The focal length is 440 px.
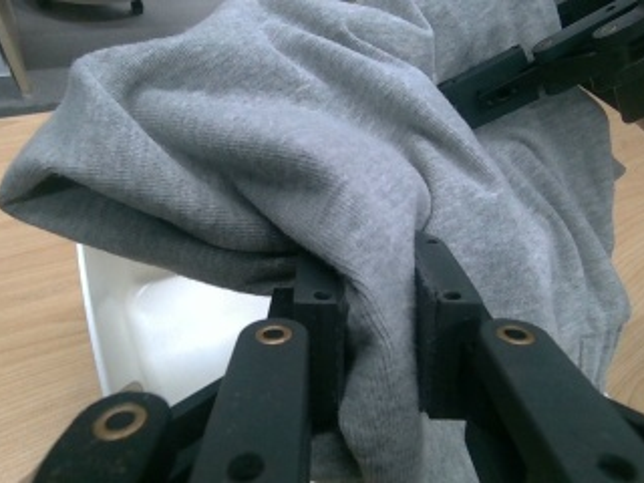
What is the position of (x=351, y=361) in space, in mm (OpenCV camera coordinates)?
(6, 24, 87)

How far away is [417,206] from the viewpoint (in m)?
0.11

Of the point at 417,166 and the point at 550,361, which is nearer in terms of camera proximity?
the point at 550,361

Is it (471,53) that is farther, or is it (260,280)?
(471,53)

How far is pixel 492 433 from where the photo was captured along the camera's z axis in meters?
0.07

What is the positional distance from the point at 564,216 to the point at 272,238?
14.5 cm

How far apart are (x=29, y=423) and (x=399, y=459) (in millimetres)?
250

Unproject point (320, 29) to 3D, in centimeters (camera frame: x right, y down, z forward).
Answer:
(0.0, -6.3, 12.9)

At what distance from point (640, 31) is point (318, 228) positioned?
0.469 ft

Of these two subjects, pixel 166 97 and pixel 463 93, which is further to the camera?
pixel 463 93

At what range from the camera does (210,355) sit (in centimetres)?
28.9

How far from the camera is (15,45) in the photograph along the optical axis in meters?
1.32

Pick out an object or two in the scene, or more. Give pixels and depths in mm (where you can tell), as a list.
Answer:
- white bin wall [105,323]
- grey fabric [381,333]: 83 mm

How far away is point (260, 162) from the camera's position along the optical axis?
87 millimetres

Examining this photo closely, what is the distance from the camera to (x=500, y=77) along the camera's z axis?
175mm

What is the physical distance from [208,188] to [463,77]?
131 mm

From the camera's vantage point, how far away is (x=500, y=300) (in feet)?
0.41

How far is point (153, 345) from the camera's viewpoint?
0.29m
